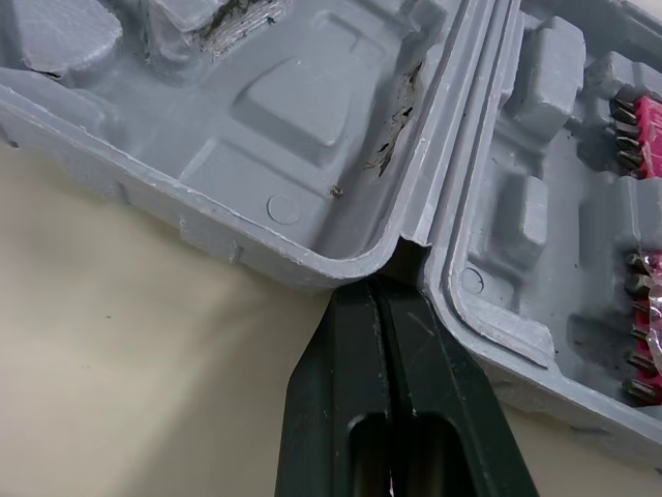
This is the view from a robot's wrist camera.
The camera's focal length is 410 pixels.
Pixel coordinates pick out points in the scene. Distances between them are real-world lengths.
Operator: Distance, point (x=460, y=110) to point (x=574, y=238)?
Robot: approximately 6.0 centimeters
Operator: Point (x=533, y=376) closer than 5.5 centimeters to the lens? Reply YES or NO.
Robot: NO
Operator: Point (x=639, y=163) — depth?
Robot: approximately 14.0 centimeters
